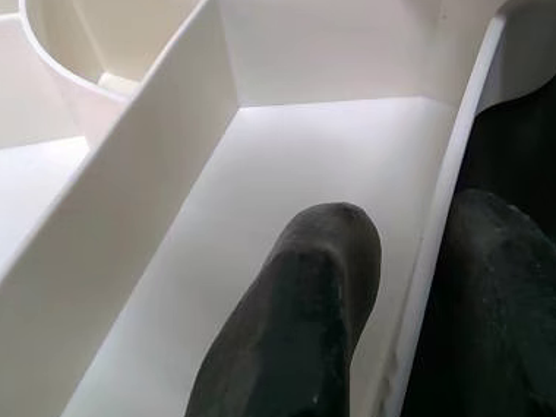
**Question:** From the viewpoint of this shot, is the spot at (75, 8) under 3 inches away?
**Answer:** No

**Question:** Is it the case that the rim wall at (436, 209) is closer to the camera than the spot at (53, 100)?
**Answer:** Yes

**Question:** Do you think the spot at (530, 303) or the spot at (337, 32) is closer to the camera?
**Answer:** The spot at (530, 303)

